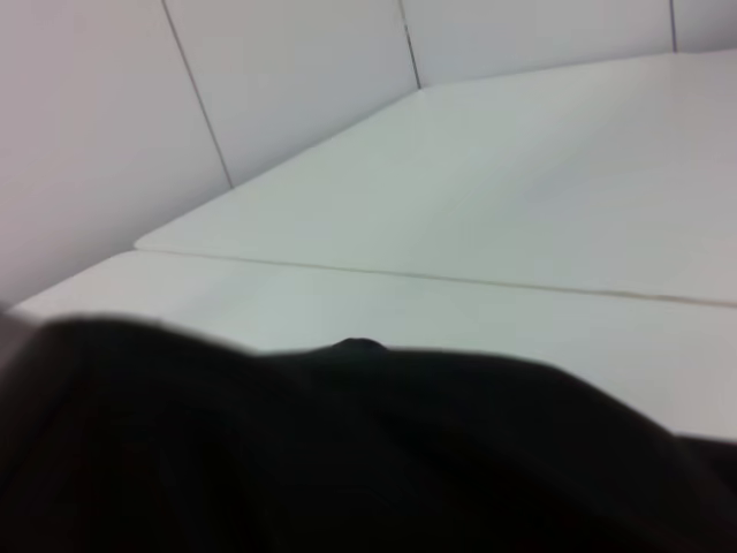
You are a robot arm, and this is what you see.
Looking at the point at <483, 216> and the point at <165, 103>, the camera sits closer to the point at <483, 216>.
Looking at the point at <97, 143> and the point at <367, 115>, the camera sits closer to the point at <97, 143>.
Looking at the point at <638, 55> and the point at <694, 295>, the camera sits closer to the point at <694, 295>.
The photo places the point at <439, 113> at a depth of 967 mm.
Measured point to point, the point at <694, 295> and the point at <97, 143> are 665 mm apart.
